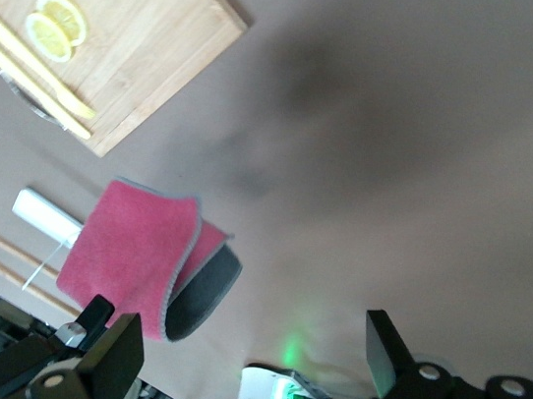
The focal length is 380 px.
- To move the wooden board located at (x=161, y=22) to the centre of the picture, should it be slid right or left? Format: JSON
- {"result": "right"}
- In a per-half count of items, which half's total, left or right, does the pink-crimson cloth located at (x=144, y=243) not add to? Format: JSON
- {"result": "right"}
